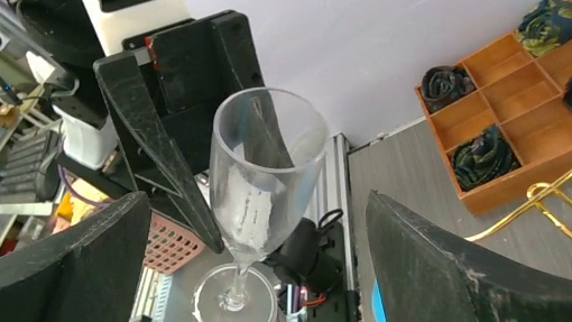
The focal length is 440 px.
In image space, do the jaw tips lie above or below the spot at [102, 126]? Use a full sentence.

In the image, the jaw tips are below the spot at [102, 126].

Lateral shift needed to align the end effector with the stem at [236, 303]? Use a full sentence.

The left-right offset of the stem at [236, 303] with respect to the end effector is 0.019 m to the left.

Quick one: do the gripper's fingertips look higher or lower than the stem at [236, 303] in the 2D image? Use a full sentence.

The gripper's fingertips are higher in the 2D image.

